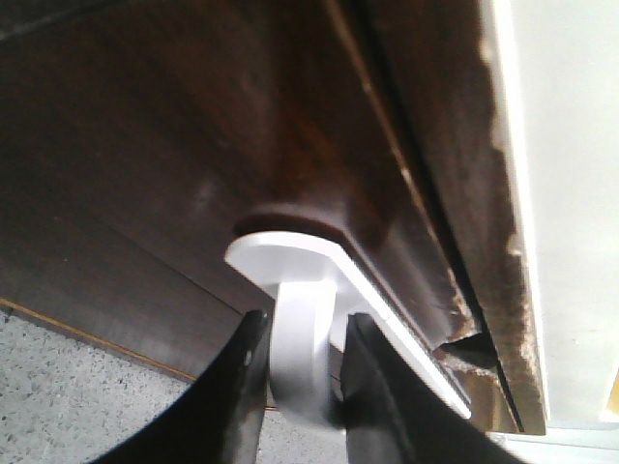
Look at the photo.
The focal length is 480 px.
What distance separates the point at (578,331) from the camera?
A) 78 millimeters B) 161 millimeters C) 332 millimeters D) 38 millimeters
B) 161 millimeters
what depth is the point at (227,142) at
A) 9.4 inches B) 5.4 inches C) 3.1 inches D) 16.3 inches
C) 3.1 inches
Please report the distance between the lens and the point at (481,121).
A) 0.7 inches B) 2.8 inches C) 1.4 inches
B) 2.8 inches
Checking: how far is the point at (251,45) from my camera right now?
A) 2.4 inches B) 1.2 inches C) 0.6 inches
A) 2.4 inches
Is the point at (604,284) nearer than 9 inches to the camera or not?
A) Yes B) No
A) Yes
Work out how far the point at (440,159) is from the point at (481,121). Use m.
0.010 meters
